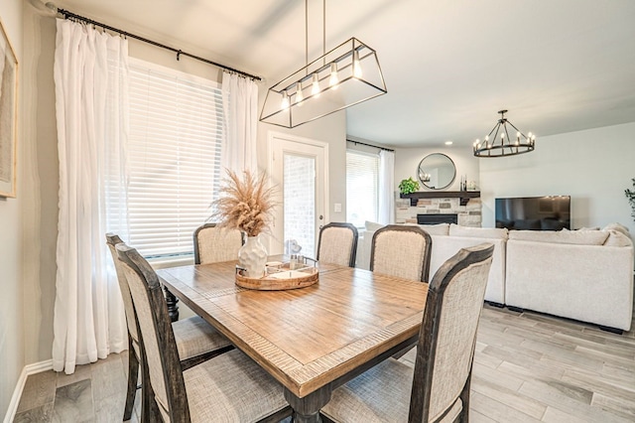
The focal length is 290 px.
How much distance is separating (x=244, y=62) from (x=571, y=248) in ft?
12.3

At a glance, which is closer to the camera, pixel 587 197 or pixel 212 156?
pixel 212 156

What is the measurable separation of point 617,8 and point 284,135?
3.02m

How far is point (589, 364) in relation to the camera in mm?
2129

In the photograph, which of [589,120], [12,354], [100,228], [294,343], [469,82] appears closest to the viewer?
[294,343]

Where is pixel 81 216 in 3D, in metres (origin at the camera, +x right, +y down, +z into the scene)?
(-1.73, 0.04, 2.15)

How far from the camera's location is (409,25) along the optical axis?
238cm

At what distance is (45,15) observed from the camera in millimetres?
2109

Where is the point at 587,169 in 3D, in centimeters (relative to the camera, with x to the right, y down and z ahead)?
(508, -79, 549)

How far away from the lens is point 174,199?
8.92 feet

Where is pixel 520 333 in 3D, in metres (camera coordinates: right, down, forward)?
(1.86, 1.11, 2.67)

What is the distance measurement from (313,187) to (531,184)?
508cm

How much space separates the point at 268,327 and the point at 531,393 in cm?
184

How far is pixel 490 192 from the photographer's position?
22.0 feet

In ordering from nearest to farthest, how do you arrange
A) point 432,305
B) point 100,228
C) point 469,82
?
point 432,305 < point 100,228 < point 469,82

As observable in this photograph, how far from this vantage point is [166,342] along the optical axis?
85 cm

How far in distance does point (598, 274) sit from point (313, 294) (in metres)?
2.91

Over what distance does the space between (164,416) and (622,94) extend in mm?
5772

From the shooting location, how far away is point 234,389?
108cm

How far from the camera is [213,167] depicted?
2967 millimetres

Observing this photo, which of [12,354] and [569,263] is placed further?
[569,263]

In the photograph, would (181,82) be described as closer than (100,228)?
No

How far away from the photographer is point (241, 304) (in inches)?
50.8
